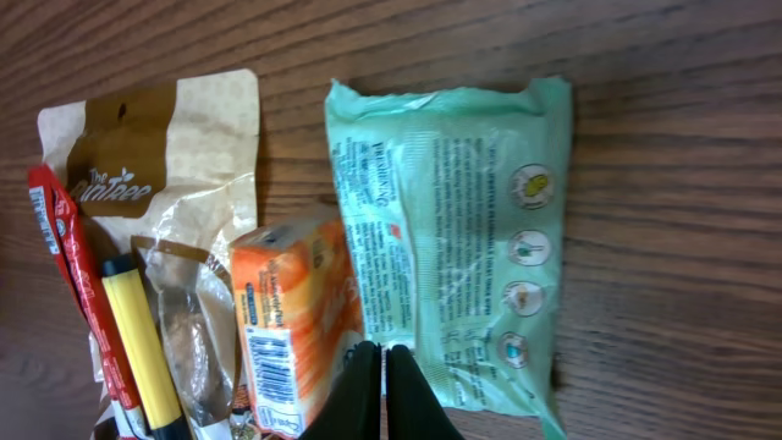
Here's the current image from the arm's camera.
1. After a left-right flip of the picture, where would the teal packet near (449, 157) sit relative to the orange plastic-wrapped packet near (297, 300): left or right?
Left.
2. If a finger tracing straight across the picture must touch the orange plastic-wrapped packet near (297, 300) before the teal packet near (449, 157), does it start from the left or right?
Left.
